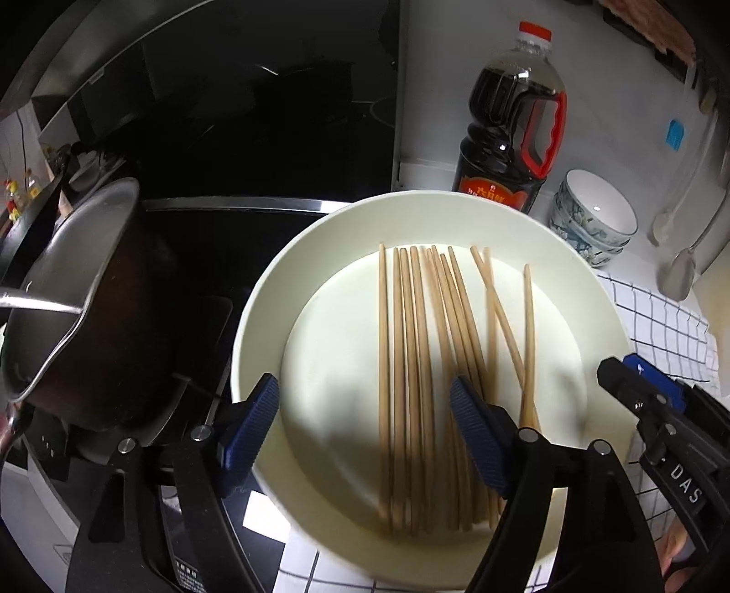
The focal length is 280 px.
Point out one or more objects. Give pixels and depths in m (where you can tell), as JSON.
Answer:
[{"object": "large cream plate", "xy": [256, 319], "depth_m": 0.170}, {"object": "pot", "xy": [86, 309]}]

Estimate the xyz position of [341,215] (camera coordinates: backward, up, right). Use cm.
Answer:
(-21.4, 7.1, -1.9)

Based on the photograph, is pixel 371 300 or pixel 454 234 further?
pixel 454 234

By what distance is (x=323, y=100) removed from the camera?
225mm

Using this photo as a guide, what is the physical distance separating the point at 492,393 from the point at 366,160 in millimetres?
260

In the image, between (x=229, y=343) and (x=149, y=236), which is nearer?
(x=149, y=236)

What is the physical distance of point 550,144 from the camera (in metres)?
0.191

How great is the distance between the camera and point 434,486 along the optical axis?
0.156 metres

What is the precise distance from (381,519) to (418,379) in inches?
4.14

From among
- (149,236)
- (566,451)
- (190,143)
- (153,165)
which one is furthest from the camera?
(153,165)

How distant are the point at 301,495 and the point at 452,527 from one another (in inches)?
4.05

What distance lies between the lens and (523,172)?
0.735ft

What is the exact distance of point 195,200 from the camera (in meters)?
0.364

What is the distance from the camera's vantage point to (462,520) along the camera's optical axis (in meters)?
0.140

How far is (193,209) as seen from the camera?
36.0 cm

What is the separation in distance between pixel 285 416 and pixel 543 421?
198 mm

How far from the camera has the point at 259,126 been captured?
0.847 feet

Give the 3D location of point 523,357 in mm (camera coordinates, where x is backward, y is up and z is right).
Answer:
(-207, -44, 133)
